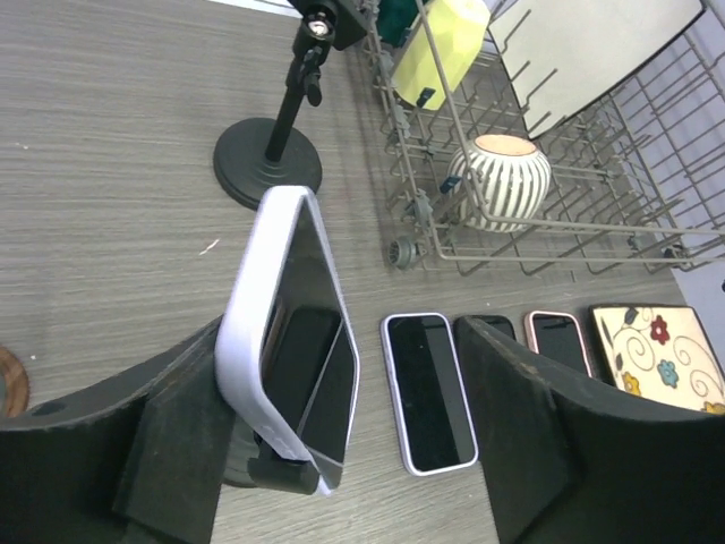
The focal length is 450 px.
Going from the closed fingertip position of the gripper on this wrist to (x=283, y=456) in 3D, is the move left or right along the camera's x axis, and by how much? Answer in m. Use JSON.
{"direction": "left", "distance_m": 0.024}

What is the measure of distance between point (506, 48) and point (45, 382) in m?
0.665

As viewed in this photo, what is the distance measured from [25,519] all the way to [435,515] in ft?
1.305

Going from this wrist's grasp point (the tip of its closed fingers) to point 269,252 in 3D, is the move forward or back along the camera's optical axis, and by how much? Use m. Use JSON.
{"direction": "back", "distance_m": 0.033}

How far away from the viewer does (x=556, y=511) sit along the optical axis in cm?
8.0

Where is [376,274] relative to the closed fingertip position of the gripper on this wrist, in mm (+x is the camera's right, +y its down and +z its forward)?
(17, -18, 317)

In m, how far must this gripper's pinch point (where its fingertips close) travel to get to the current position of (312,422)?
0.046

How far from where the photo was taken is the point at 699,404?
0.565m

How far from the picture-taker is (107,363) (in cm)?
34.0

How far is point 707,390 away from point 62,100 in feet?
2.668

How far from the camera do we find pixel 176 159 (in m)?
0.430

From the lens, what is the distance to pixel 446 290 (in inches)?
19.46

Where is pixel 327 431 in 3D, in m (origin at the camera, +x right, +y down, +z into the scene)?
(-0.016, 0.068, 0.194)

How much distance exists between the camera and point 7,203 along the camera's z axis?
0.356m

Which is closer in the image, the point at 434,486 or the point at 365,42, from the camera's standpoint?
the point at 434,486

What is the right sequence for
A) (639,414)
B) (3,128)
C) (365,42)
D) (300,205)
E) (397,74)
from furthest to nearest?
1. (365,42)
2. (397,74)
3. (3,128)
4. (300,205)
5. (639,414)

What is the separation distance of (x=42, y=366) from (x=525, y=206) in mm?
423

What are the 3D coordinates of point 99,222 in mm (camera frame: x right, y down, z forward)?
(-227, -44, 378)

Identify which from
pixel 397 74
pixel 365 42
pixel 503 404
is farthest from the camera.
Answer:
pixel 365 42

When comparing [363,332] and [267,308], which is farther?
[363,332]

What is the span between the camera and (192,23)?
502 mm

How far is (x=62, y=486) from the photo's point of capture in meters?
0.057

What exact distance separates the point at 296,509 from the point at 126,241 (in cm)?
26.4

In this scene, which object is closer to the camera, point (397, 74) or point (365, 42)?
point (397, 74)

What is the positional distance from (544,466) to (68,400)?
0.292 feet

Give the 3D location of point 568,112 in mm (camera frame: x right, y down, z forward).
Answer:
(252, -199, 544)

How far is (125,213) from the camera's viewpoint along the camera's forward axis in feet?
1.279
